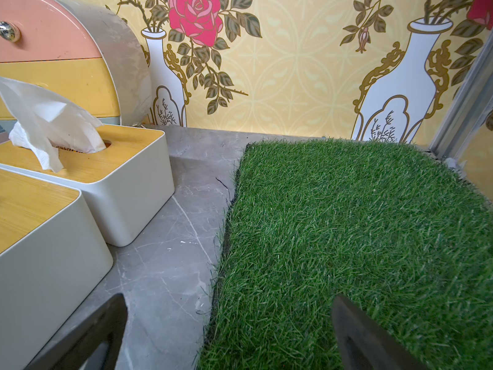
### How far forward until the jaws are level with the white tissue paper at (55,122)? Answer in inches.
6.1

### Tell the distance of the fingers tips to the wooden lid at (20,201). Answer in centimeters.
21.3

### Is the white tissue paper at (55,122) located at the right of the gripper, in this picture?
No.

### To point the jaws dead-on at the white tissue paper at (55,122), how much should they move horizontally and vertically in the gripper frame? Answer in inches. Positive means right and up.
[-7.0, 1.8]

